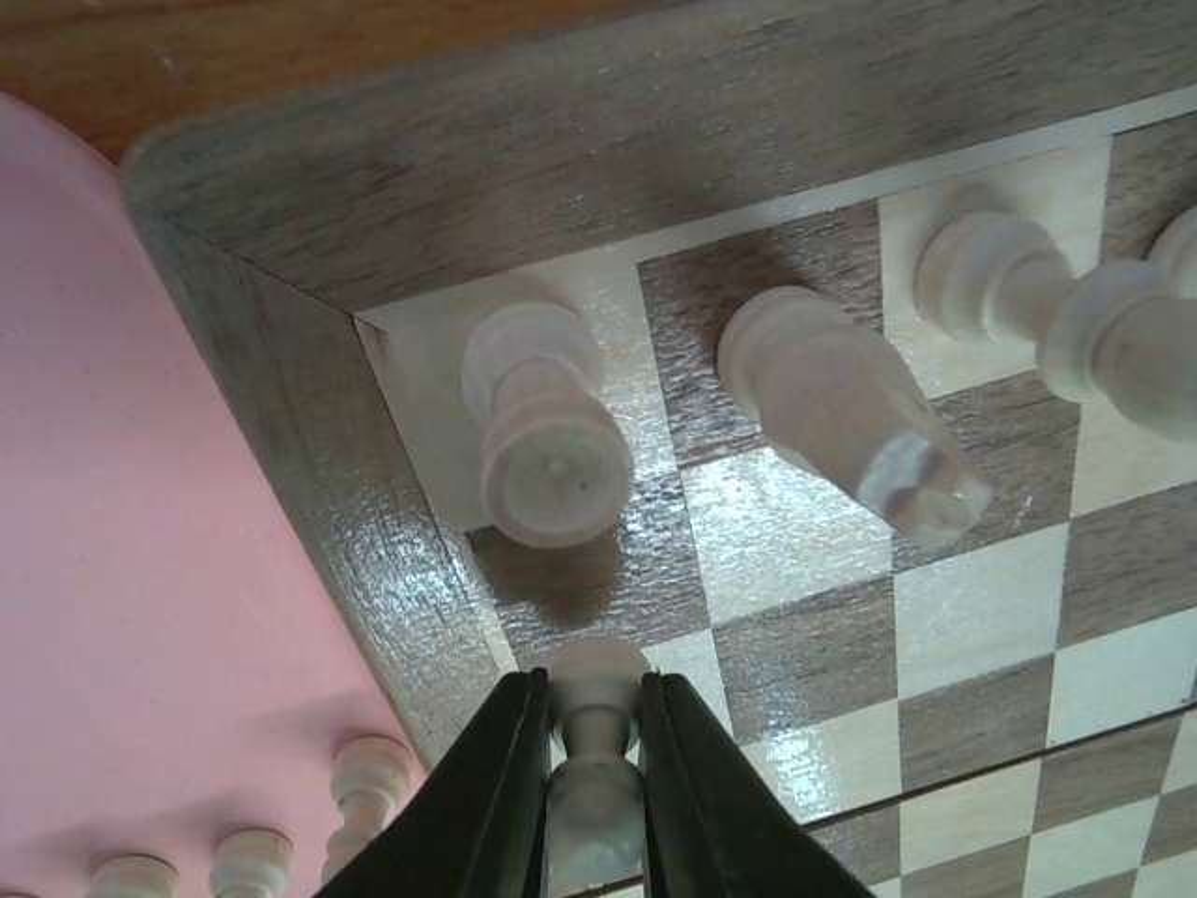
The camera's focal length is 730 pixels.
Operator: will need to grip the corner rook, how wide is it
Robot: About 0.011 m.
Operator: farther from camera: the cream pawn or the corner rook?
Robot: The cream pawn is deeper.
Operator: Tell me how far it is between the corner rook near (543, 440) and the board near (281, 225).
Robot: Close to 0.041 m.
